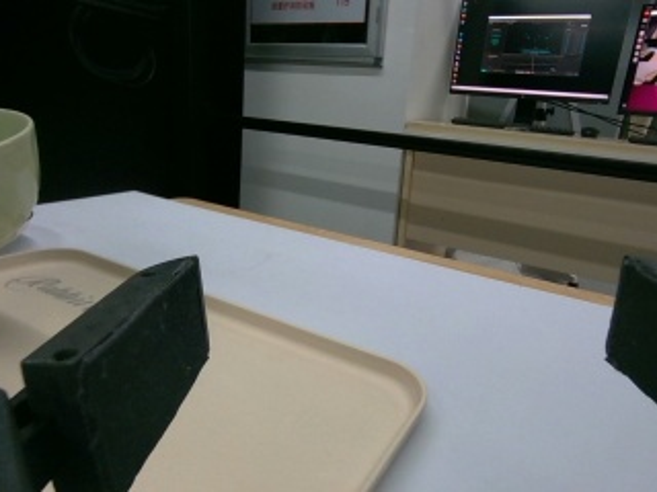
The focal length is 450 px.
How far does pixel (341, 113) lie from the point of view of this shot?
1.57 meters.
How far off is pixel (557, 27) from whoever took this picture?
1.46 meters.
I'd like the distance from the camera to pixel (183, 443).
0.22 meters.
Verify: pixel (259, 372) has smaller depth from the camera than pixel (621, 320). (yes/no)
No.
For this image, determine the depth of pixel (343, 70).
1.53 meters.
If I'm looking through this camera, how far away is pixel (263, 48)?
1.69 meters.
how far is it pixel (259, 372) to pixel (263, 48)
1.65 meters.
